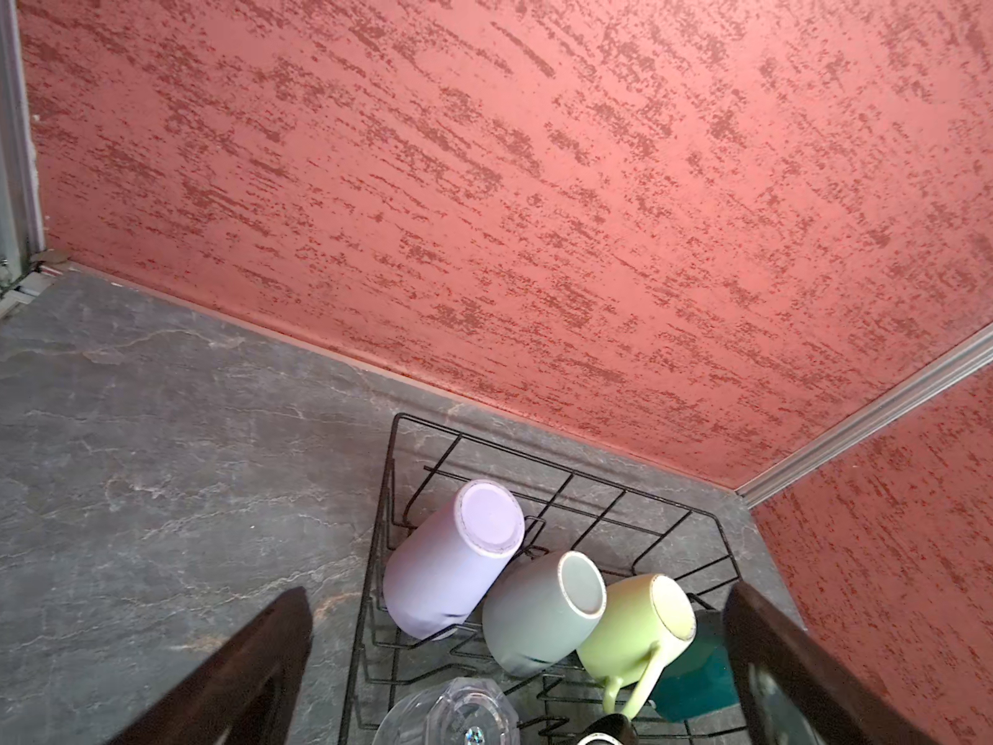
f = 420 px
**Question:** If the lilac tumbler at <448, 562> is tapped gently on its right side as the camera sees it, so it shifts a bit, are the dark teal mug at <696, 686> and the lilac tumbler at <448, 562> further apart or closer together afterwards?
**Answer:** further apart

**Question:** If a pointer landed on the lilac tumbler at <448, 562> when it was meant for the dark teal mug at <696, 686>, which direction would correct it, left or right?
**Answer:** right

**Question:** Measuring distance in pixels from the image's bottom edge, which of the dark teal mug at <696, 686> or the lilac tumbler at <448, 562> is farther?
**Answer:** the lilac tumbler

